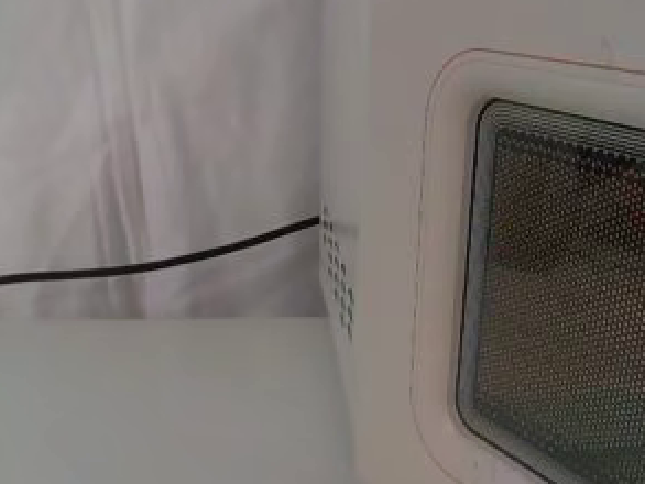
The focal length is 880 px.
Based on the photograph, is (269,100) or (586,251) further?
(269,100)

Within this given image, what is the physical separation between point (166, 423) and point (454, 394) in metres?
0.207

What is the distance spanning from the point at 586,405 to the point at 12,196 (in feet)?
1.659

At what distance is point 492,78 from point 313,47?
0.377 metres

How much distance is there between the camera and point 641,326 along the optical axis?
0.824 ft

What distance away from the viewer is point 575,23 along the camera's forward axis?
0.253 m

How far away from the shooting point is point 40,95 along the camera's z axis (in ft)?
2.117

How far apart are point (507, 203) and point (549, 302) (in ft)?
0.120

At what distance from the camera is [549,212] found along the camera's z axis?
277mm

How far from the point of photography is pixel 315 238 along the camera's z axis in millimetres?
682

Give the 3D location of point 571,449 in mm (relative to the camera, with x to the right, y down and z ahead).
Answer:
(83, 69, 282)

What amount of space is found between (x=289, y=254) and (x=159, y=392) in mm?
200

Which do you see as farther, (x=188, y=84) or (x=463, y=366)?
(x=188, y=84)

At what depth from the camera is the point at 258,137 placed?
0.666 m

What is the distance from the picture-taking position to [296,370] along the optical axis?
0.546 metres

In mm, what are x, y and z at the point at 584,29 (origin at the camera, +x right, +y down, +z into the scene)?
(75, -60, 250)

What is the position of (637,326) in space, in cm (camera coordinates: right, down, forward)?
(9.4, 2.5, 25.3)

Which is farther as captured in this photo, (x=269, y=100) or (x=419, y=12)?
(x=269, y=100)

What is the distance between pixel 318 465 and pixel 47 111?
1.154 feet

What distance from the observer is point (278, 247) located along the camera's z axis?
686 millimetres

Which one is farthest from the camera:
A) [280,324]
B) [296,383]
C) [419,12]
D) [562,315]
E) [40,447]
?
[280,324]

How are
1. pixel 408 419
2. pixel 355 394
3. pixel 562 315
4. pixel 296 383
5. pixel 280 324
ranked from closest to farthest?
pixel 562 315, pixel 408 419, pixel 355 394, pixel 296 383, pixel 280 324

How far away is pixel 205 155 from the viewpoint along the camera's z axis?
2.186ft
